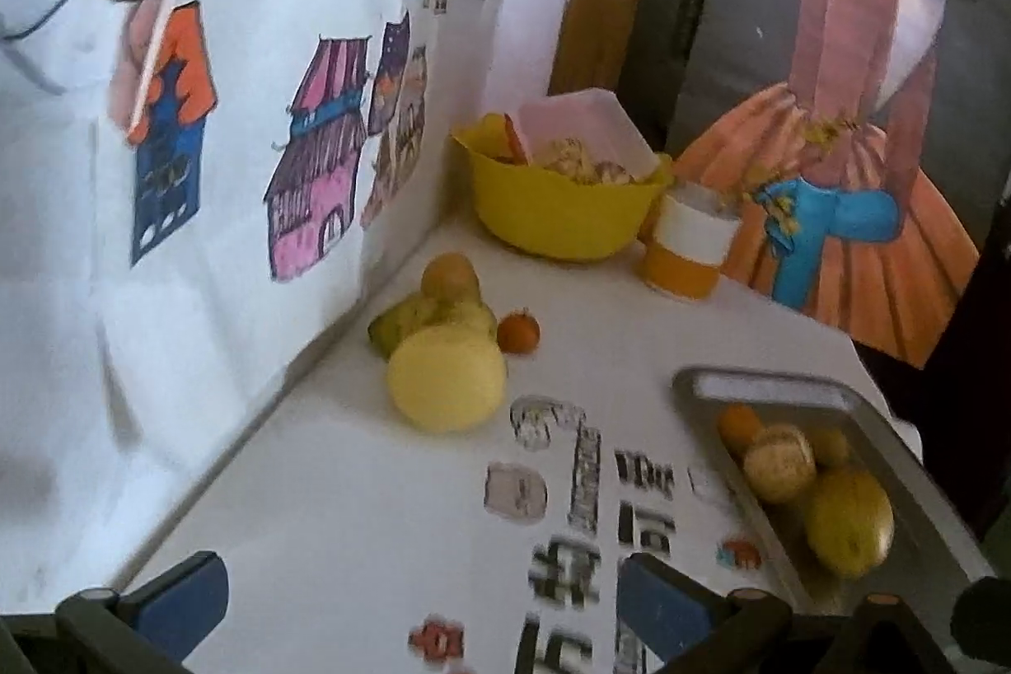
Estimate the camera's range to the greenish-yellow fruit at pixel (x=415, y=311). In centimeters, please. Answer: 34.5 cm
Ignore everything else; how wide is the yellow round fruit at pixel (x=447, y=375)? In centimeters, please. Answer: 6.0 cm
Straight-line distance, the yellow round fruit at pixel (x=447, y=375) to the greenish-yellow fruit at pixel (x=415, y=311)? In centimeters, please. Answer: 6.3 cm
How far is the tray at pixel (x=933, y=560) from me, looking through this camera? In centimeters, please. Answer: 28.9 cm
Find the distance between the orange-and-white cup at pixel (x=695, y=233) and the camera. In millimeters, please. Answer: 508 mm
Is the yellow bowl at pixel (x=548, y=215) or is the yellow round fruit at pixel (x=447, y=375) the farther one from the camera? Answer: The yellow bowl
